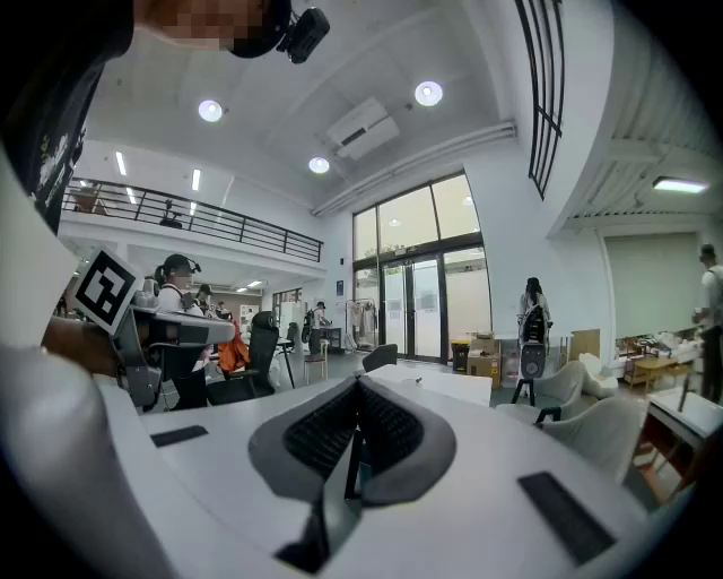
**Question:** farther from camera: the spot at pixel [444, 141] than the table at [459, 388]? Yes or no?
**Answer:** Yes.

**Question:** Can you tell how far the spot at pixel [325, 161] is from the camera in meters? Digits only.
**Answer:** 3.49

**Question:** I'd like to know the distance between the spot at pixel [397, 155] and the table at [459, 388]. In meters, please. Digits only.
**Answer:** 4.81

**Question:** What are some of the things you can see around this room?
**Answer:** People, chairs, tables, cardboard boxes, glass doors, ceiling lights

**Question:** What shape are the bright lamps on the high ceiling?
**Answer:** The lamps on the high ceiling are round.

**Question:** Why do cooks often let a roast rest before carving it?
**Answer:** Resting helps the meat hold on to its juices when it is cut.

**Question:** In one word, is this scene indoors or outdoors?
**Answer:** Indoors

